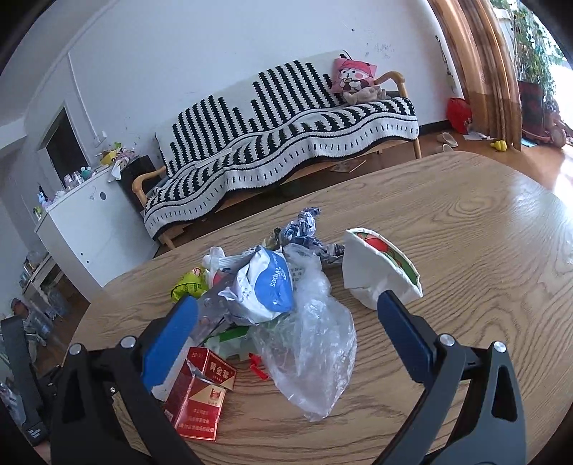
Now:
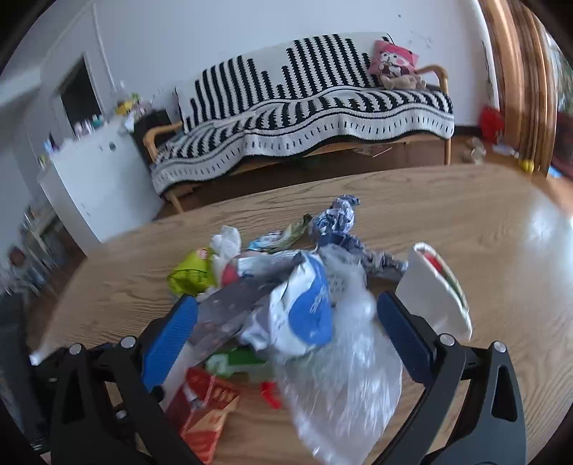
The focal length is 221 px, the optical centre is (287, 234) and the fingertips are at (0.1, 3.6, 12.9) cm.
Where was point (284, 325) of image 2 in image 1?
[251, 294]
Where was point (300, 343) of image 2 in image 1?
[267, 310]
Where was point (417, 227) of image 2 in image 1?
[371, 221]
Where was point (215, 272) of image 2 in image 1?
[207, 282]
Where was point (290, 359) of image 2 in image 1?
[261, 323]
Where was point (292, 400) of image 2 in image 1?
[267, 357]
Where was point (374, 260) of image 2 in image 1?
[328, 250]
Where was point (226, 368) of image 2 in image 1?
[220, 350]
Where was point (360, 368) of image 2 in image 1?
[313, 322]
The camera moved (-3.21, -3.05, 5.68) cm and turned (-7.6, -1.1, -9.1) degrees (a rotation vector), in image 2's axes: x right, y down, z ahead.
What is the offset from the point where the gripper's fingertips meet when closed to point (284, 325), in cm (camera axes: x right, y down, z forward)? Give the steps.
Match in image 1: (251, 294)
Lens distortion: small
With the camera's turn undone = (251, 294) rotated by (7.6, 1.1, 9.1) degrees = (250, 258)
Shift in y = 258 - 325 = -67 px
Pixels from centre = 258 - 234 = 24 px
Depth = (focal length * move down - pixels from centre * move ahead) / shift = (221 * (-3.05) - 24 * 5.68) / (-67) = (-674.05 - 136.32) / (-67) = -810.37 / (-67) = 12.1 cm
Right of the camera ≈ -0.2 cm
Down from the camera ≈ 5.3 cm
From the fingertips = (right, down, depth) - fingertips = (-0.2, 5.3, 12.1) - (0.1, 3.6, 12.9) = (-0.3, 1.7, -0.8) cm
Between the fingers? maybe
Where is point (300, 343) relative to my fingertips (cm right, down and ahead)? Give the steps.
Match in image 1: (267, 310)
Lens distortion: small
With the camera's turn undone = (267, 310) rotated by (7.6, 1.1, 9.1) degrees = (263, 275)
Shift in y = 275 - 343 = -68 px
Pixels from centre = 275 - 234 = 41 px
Depth = (focal length * move down - pixels from centre * move ahead) / shift = (221 * (-3.05) - 41 * 5.68) / (-68) = (-674.05 - 232.88) / (-68) = -906.93 / (-68) = 13.3 cm
Right of the camera ≈ 0.8 cm
Down from the camera ≈ 7.2 cm
From the fingertips = (right, down, depth) - fingertips = (0.8, 7.2, 13.3) - (0.1, 3.6, 12.9) = (0.7, 3.6, 0.4) cm
Between the fingers? no
